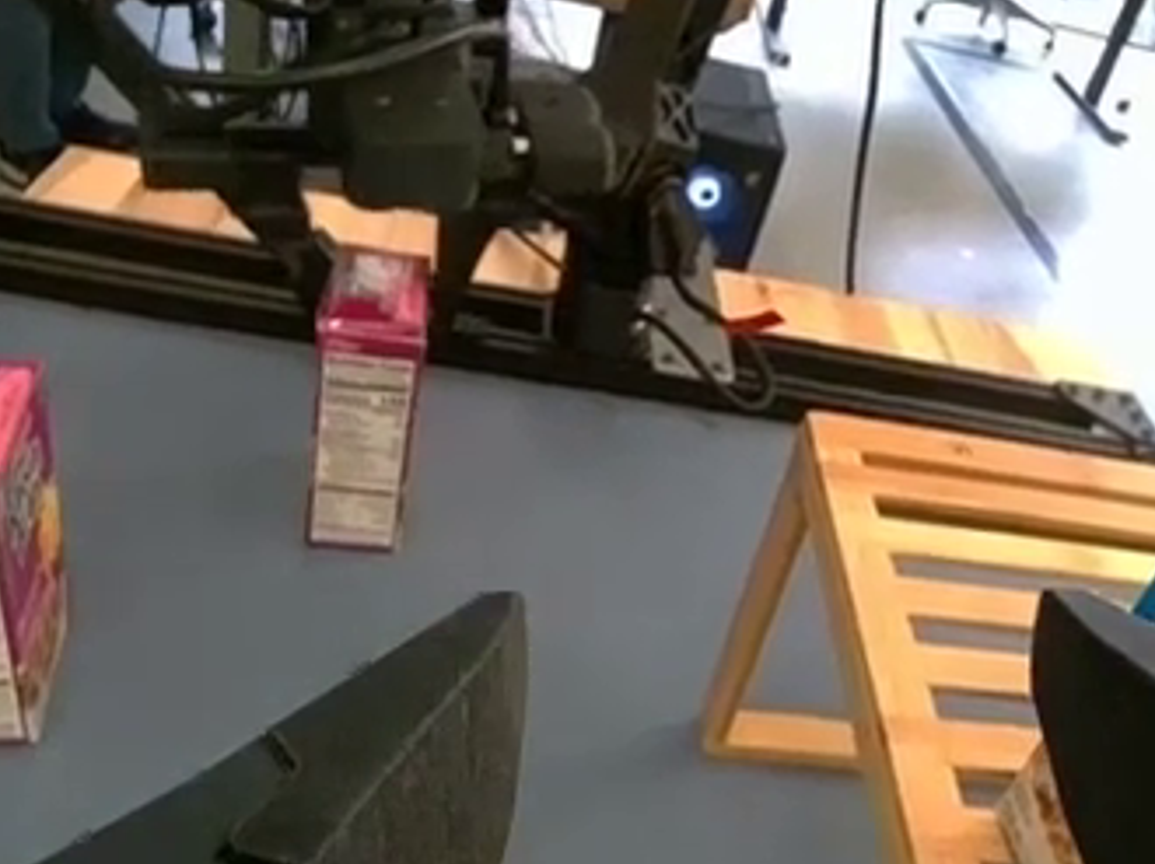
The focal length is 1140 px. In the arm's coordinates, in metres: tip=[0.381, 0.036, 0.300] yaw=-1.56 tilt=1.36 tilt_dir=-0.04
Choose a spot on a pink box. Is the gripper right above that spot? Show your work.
Pink box: at (365, 400)
Where the gripper would land: below the picture
Offset right in the picture ≈ -0.111 m
Offset up in the picture ≈ 0.330 m
Picture right, in the arm's axes = (cos(yaw), sin(yaw)) = (cos(-1.56), sin(-1.56)) = (0.011, -1.000)
Picture up, in the arm's axes = (-sin(yaw), cos(yaw)) = (1.000, 0.011)
Move = offset right × picture right + offset up × picture up = -0.111 × (0.011, -1.000) + 0.330 × (1.000, 0.011) = (0.329, 0.115) m
Goal = tip + move = (0.381, 0.036) + (0.329, 0.115) = (0.710, 0.151) m
Distance to move = √(0.329² + 0.115²) = 0.349 m
Lined up (within 0.02 m)? 0.349 ≥ 0.02, so no
